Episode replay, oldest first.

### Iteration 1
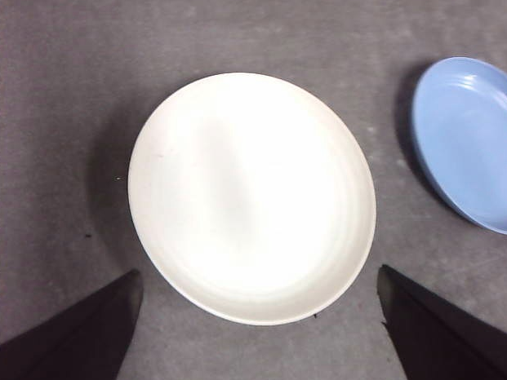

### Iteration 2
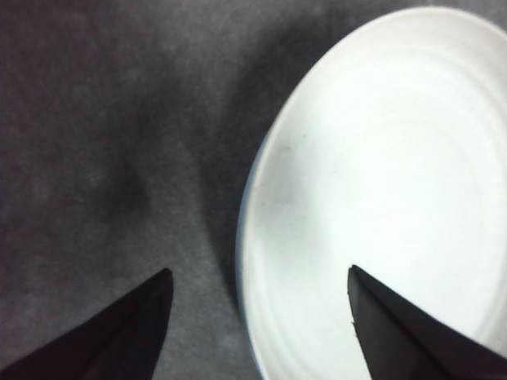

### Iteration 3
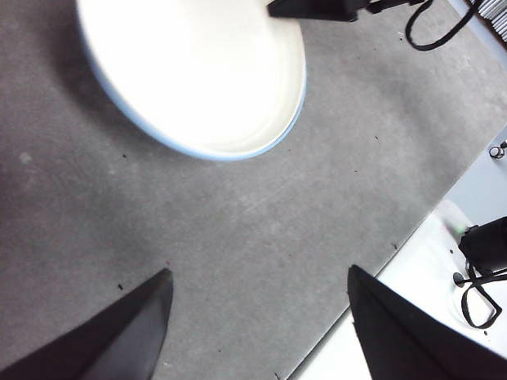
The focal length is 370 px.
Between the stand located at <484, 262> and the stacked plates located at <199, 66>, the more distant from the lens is the stand.
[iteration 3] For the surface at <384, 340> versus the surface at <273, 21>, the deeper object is the surface at <273, 21>.
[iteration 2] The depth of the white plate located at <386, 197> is 0.189 m.
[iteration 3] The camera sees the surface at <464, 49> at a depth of 0.763 m.
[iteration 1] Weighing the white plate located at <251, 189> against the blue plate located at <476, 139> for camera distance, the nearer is the white plate.
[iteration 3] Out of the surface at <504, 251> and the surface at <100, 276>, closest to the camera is the surface at <100, 276>.
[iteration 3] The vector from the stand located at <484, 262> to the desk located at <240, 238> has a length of 0.329 m.
